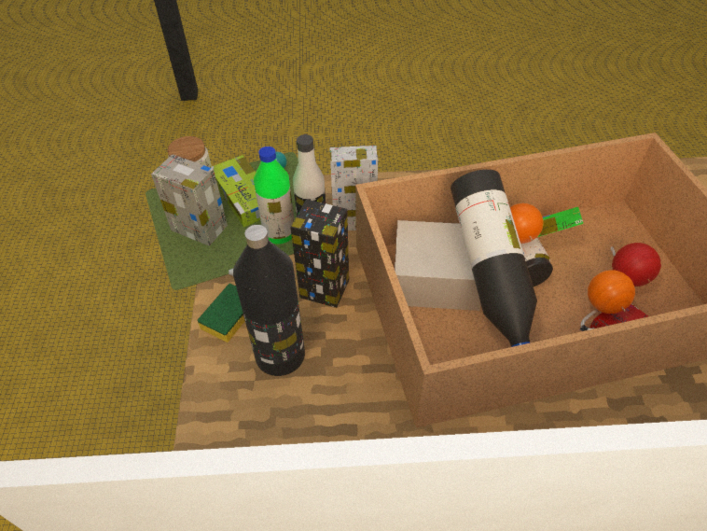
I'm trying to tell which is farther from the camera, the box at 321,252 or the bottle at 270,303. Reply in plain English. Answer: The box is farther.
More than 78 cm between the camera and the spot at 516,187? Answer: yep
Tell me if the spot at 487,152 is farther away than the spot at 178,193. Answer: yep
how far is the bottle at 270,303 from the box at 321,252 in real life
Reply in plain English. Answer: roughly 17.2 cm
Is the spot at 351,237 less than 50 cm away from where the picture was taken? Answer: nope
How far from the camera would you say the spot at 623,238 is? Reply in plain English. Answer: Its depth is about 121.5 cm.
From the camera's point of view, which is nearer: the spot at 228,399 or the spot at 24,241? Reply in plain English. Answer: It's the spot at 228,399.
